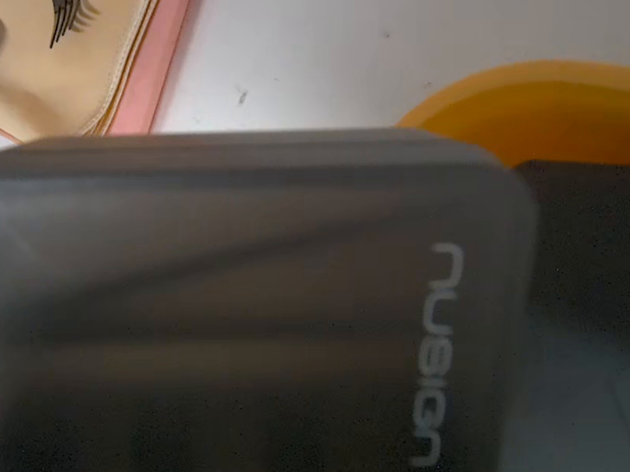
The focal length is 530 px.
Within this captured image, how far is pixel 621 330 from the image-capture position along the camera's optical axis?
143mm

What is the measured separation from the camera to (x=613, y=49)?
20.0cm

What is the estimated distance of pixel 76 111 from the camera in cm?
26.9

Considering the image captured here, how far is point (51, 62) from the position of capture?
0.29m

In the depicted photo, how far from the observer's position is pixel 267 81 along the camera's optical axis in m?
0.25

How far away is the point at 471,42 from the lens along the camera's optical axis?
21.5 cm

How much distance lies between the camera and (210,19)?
0.26 meters

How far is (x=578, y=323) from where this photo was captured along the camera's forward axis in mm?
146

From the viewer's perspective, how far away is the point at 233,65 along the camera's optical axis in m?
0.25

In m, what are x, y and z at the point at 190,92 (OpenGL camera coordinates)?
(-0.065, 0.069, -0.262)
